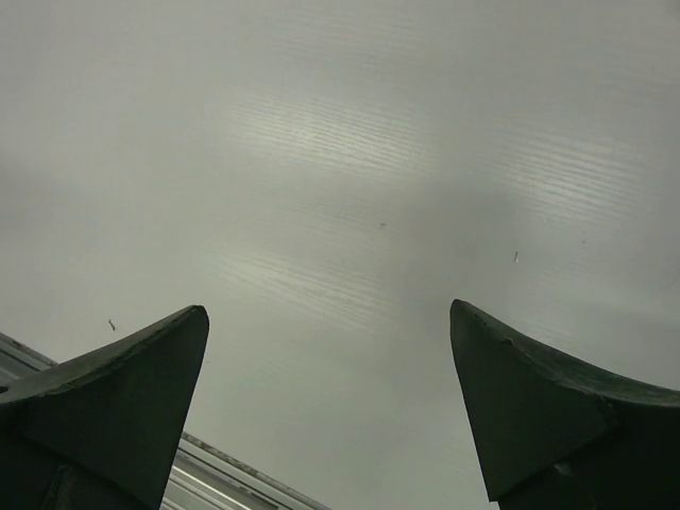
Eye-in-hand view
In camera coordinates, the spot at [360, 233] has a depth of 0.302 metres.
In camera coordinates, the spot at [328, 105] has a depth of 0.299 metres.
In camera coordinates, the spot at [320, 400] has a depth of 0.331 metres.
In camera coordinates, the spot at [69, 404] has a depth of 0.074 metres.
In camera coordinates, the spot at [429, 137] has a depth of 0.277 metres.
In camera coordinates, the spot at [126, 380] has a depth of 0.093 metres.
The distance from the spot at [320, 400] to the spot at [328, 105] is 0.223 metres.
